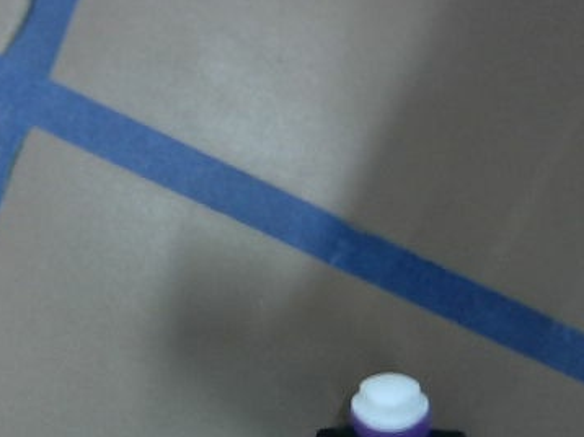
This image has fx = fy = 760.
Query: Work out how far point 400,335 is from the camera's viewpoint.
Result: The z-distance from the camera to point 400,335 is 15.4cm.
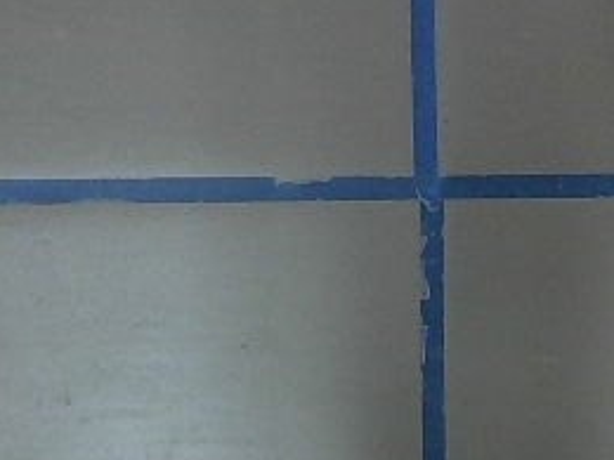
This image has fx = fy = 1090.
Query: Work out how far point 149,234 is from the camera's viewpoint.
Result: The z-distance from the camera to point 149,234 is 45.8cm.
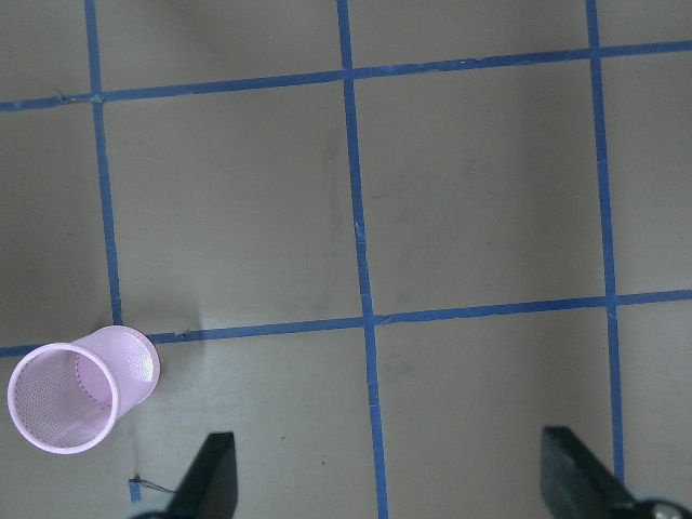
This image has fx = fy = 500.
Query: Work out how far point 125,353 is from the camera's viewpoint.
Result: The z-distance from the camera to point 125,353 is 45.1cm.
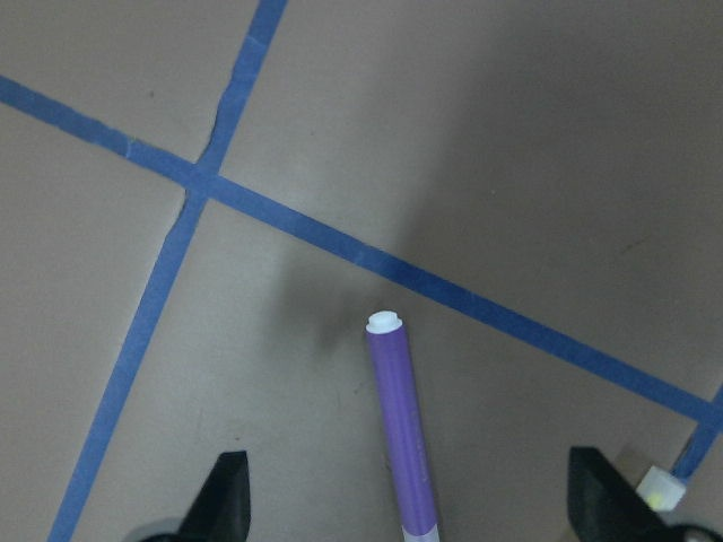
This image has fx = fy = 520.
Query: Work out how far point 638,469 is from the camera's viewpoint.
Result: The z-distance from the camera to point 638,469 is 22.5cm.
